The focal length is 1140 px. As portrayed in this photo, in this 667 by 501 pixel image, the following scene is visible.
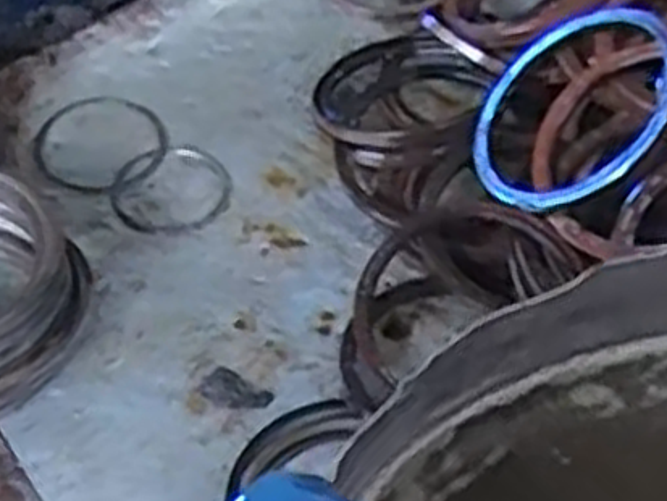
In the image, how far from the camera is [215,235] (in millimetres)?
1149

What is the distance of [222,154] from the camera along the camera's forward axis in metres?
1.223

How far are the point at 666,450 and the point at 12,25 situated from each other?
96.9 cm

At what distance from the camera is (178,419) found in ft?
3.205

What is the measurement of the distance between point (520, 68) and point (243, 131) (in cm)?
29.9

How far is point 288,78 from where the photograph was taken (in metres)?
1.286

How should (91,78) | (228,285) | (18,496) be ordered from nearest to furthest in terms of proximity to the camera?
(18,496), (228,285), (91,78)

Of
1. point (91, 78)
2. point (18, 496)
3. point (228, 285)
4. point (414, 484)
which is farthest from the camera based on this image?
point (91, 78)

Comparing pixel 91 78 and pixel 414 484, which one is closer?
pixel 414 484

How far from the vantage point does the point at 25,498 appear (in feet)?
3.030

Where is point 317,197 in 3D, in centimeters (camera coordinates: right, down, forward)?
(-1.8, -5.3, 117.1)

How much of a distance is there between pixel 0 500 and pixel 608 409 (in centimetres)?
51.5

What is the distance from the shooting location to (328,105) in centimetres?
121.5

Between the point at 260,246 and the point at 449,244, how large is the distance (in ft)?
0.595

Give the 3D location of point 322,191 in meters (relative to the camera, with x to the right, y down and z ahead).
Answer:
(-0.013, -0.060, 1.175)

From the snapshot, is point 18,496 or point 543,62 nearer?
point 18,496

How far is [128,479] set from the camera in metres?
0.943

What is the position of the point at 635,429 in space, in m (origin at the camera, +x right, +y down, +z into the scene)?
(0.161, 0.097, 0.655)

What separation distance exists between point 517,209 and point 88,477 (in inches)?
17.45

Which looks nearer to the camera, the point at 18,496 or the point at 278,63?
the point at 18,496

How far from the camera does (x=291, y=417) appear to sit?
97.8 cm

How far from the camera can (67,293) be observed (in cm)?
96.0

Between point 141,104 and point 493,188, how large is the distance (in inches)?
16.80
